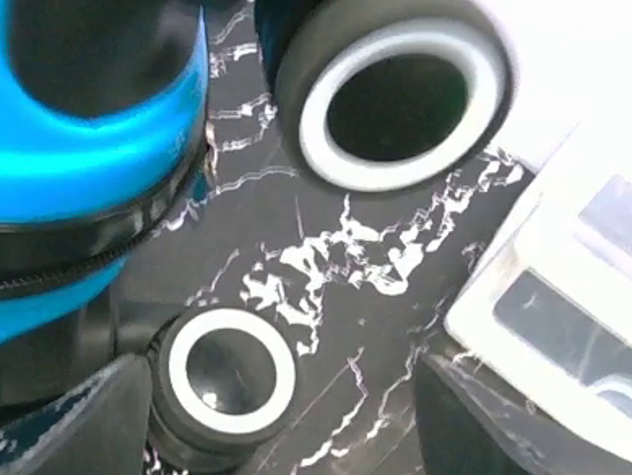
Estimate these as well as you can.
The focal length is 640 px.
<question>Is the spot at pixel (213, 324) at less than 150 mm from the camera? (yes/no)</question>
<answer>no</answer>
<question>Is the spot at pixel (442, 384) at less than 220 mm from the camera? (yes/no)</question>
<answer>yes</answer>
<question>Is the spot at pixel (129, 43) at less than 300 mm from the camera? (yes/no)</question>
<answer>yes</answer>
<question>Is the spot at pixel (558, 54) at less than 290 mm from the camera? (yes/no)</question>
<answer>no</answer>
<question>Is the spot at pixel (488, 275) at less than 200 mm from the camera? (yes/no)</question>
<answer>no</answer>
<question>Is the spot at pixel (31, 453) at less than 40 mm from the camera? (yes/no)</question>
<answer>no</answer>
